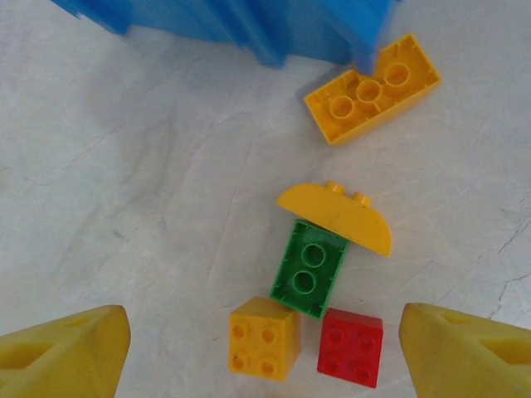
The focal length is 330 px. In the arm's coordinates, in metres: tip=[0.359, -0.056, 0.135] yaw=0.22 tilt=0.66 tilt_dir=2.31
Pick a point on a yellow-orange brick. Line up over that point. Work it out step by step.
Yellow-orange brick: pixel (264, 327)
Where the gripper would land: (323, 279)
Error right in the image ≈ -0.026 m
Error up in the image ≈ -0.023 m
Image right, in the arm's axes = (cos(yaw), sin(yaw)) = (cos(0.22), sin(0.22)) = (0.976, 0.218)
Image up, in the arm's axes = (-sin(yaw), cos(yaw)) = (-0.218, 0.976)
Move = error right × image right + error up × image up = -0.026 × (0.976, 0.218) + (-0.023) × (-0.218, 0.976) = (-0.020, -0.028) m
New position = tip + move = (0.359, -0.056) + (-0.020, -0.028) = (0.339, -0.084) m
Distance to move = √((-0.020)² + (-0.028)²) = 0.034 m
Lined up to begin with (within 0.02 m)? 0.034 ≥ 0.02, so no
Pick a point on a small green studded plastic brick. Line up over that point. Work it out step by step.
Small green studded plastic brick: pixel (309, 269)
Where the gripper would land: (323, 279)
Error right in the image ≈ -0.007 m
Error up in the image ≈ 0.005 m
Image right, in the arm's axes = (cos(yaw), sin(yaw)) = (cos(0.22), sin(0.22)) = (0.976, 0.218)
Image up, in the arm's axes = (-sin(yaw), cos(yaw)) = (-0.218, 0.976)
Move = error right × image right + error up × image up = -0.007 × (0.976, 0.218) + 0.005 × (-0.218, 0.976) = (-0.008, 0.003) m
New position = tip + move = (0.359, -0.056) + (-0.008, 0.003) = (0.351, -0.053) m
Distance to move = √((-0.008)² + 0.003²) = 0.009 m
Lined up to begin with (within 0.02 m)? 0.009 < 0.02, so yes
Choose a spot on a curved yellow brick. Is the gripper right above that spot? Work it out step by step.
Curved yellow brick: pixel (349, 217)
Where the gripper would land: (323, 279)
Error right in the image ≈ 0.018 m
Error up in the image ≈ 0.033 m
Image right, in the arm's axes = (cos(yaw), sin(yaw)) = (cos(0.22), sin(0.22)) = (0.976, 0.218)
Image up, in the arm's axes = (-sin(yaw), cos(yaw)) = (-0.218, 0.976)
Move = error right × image right + error up × image up = 0.018 × (0.976, 0.218) + 0.033 × (-0.218, 0.976) = (0.010, 0.036) m
New position = tip + move = (0.359, -0.056) + (0.010, 0.036) = (0.369, -0.020) m
Distance to move = √(0.010² + 0.036²) = 0.037 m
Lined up (within 0.02 m)? 0.037 ≥ 0.02, so no
